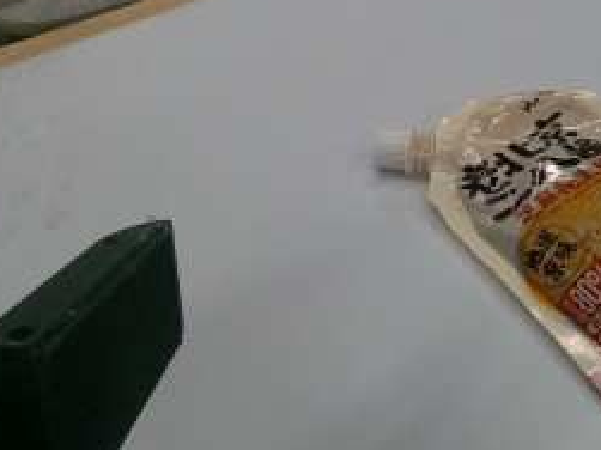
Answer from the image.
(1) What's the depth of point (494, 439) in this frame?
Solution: Around 15.5 cm
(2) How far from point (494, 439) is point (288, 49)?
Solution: Around 26.5 cm
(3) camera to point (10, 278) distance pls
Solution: Around 23.6 cm
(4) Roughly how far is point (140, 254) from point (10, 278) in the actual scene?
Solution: Around 18.0 cm
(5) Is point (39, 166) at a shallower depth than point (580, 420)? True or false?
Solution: False
